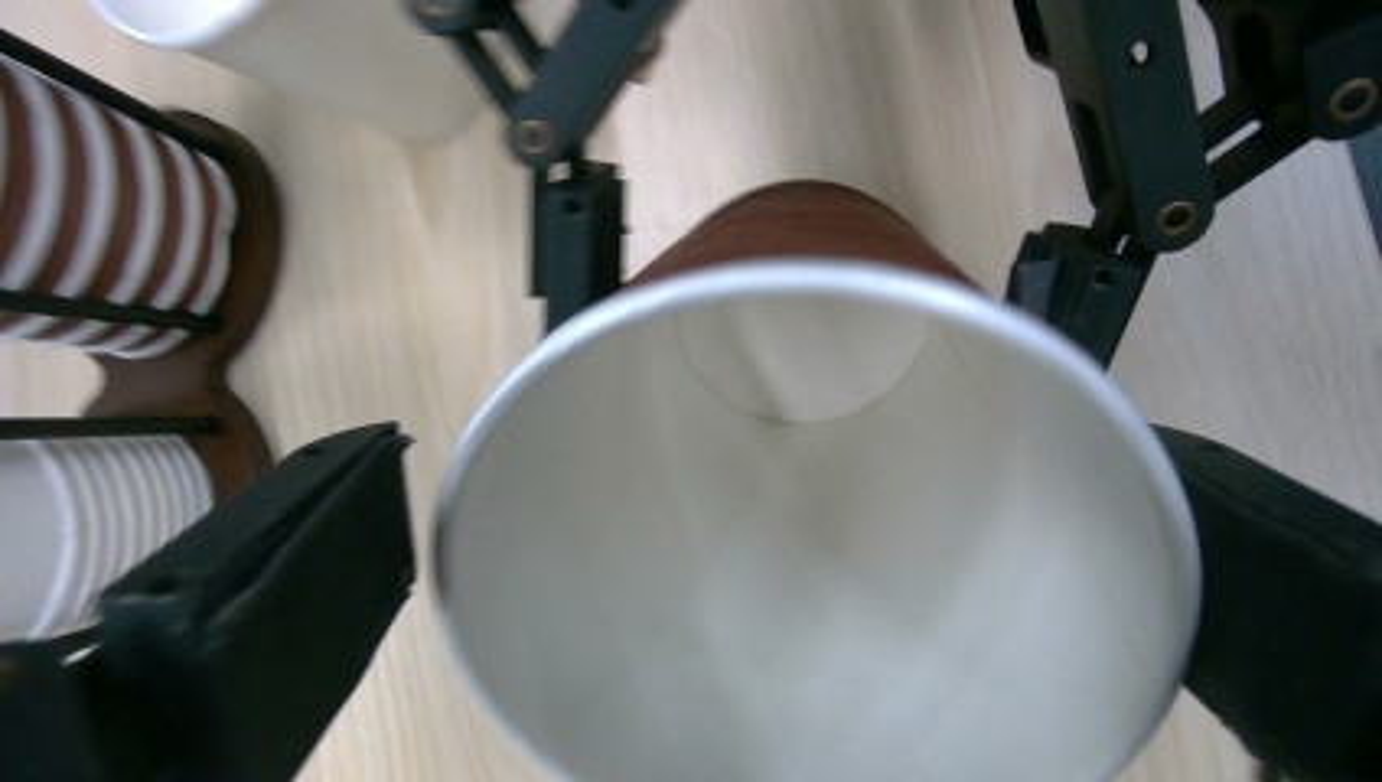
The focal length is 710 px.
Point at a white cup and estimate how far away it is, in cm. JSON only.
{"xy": [855, 581], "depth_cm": 11.9}
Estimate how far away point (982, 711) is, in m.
0.089
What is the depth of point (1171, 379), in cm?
18.1
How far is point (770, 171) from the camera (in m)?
0.214
